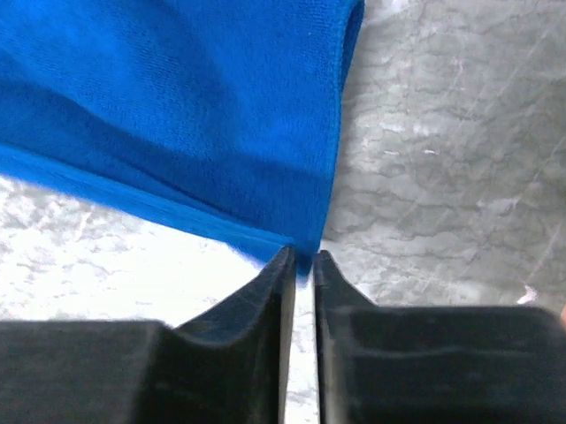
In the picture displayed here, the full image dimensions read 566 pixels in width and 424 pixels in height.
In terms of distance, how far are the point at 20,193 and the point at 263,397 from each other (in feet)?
0.74

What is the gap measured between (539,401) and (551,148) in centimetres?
15.9

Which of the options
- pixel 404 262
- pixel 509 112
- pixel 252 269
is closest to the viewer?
pixel 509 112

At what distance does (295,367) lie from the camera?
0.21 metres

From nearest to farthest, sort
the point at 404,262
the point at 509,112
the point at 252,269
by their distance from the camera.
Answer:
the point at 509,112
the point at 404,262
the point at 252,269

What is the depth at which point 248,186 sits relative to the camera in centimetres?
18.8

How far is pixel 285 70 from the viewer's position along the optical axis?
0.564 feet

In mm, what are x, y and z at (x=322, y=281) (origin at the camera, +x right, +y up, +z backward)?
(11, -19, -103)

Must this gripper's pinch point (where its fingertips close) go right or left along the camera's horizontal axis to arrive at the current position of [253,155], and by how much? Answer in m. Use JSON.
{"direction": "left", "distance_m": 0.023}

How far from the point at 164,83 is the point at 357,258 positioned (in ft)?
0.40

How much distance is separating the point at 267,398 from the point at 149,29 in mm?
167

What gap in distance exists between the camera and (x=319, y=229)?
183 millimetres

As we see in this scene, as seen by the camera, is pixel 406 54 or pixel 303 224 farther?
pixel 303 224

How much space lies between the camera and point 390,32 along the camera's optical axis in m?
0.16

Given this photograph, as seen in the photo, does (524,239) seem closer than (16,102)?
Yes

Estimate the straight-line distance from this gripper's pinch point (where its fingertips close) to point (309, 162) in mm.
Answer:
50

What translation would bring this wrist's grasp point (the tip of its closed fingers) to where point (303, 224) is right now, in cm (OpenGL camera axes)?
(0.1, 1.2, -3.4)

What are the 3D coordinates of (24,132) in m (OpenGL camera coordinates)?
(-0.137, 0.043, -0.217)

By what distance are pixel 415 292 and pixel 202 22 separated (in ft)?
0.53

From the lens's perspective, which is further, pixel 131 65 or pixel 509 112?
pixel 131 65

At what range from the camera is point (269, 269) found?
0.12 m

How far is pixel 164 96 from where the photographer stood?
186 millimetres

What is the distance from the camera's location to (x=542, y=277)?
0.526 ft

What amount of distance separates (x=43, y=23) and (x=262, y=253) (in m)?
0.16

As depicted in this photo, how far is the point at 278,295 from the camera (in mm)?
102

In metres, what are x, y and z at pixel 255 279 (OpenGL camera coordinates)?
(-0.008, -0.019, -0.109)

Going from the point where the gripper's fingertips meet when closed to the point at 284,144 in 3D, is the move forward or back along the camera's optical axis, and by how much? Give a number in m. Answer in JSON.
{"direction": "forward", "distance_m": 0.030}
